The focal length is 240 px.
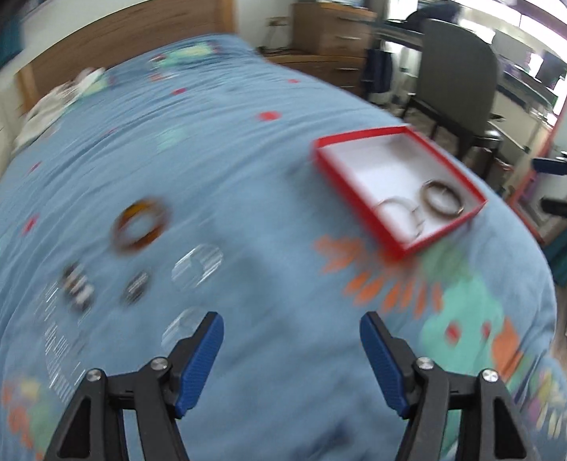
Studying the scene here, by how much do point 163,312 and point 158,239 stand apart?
9.2 centimetres

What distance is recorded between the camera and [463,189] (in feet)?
1.03

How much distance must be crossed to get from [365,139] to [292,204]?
18.9cm

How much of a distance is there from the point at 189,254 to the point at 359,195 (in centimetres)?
20.5

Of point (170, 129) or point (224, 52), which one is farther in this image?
point (224, 52)

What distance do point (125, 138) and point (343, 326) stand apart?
0.56m

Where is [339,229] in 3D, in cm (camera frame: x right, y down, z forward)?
(6.5, -0.1, 27.9)

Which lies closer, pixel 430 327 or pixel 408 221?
pixel 430 327

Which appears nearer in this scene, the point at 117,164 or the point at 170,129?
the point at 117,164

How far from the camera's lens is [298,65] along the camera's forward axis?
4.474ft

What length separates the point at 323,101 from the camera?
1.746 ft

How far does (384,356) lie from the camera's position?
77 millimetres

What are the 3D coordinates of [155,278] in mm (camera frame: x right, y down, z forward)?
(-140, 49, 234)

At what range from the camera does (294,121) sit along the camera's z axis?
44.8 centimetres

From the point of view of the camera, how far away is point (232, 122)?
1.485ft

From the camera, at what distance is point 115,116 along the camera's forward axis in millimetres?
550

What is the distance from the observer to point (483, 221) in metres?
0.29

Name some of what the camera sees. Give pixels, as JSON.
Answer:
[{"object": "amber bangle", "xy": [141, 224]}]
